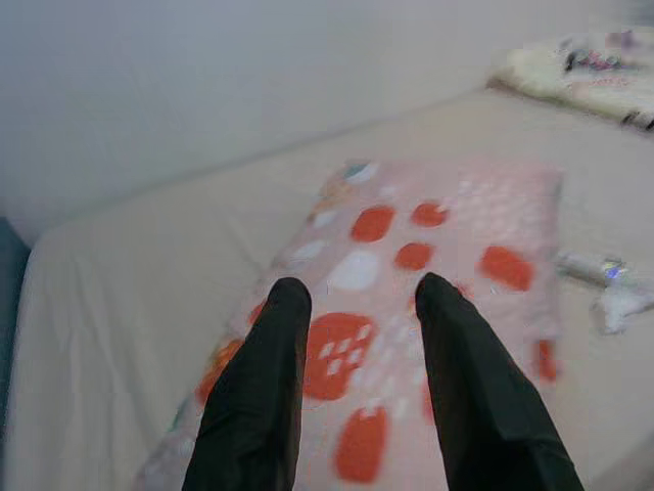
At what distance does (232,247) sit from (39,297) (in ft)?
1.091

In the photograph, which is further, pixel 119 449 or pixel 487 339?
pixel 119 449

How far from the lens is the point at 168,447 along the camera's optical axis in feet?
1.228

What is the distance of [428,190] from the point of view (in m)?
0.538

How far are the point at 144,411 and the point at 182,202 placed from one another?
1.542 feet

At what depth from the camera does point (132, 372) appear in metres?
0.564

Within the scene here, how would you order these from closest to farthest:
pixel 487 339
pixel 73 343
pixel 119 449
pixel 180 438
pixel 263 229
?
pixel 487 339
pixel 180 438
pixel 119 449
pixel 73 343
pixel 263 229

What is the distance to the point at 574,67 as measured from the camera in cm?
112.8

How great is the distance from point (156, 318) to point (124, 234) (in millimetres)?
262

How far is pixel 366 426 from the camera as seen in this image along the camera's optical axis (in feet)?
1.069

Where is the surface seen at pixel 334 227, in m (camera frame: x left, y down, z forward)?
(-0.004, -0.023, 0.522)

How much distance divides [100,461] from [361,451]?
0.342 meters

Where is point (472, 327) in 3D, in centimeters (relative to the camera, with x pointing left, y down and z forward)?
(-2.7, 1.6, 8.0)

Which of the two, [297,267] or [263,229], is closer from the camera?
[297,267]

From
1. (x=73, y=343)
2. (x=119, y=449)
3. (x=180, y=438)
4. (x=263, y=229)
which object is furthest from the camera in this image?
(x=263, y=229)

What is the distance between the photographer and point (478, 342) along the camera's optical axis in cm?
7.6

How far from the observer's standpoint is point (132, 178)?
886 millimetres

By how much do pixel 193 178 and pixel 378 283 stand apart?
658 mm

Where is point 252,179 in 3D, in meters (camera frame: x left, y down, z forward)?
(0.172, -0.145, 0.912)

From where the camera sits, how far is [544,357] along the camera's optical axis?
1.265 feet

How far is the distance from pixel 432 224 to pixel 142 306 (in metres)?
0.467

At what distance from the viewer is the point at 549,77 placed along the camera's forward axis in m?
1.097
